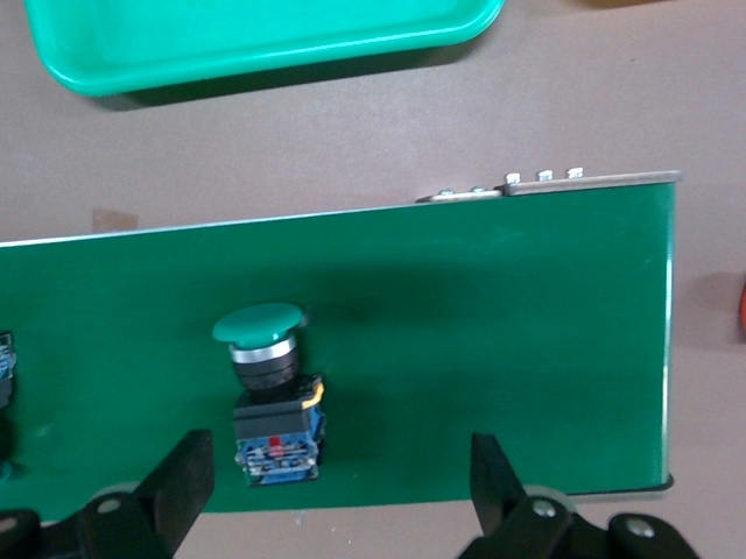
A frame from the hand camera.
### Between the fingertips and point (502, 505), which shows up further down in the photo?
Point (502, 505)

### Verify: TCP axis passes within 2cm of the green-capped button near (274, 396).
No

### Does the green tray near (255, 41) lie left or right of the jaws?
Left

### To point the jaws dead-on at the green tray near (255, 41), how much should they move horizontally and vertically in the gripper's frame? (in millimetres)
Left 57mm and up 186mm

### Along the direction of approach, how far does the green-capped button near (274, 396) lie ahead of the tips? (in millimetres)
Approximately 33mm

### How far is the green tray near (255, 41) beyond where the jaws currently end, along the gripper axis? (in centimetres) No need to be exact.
Approximately 12cm

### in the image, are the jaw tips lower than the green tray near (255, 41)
Yes

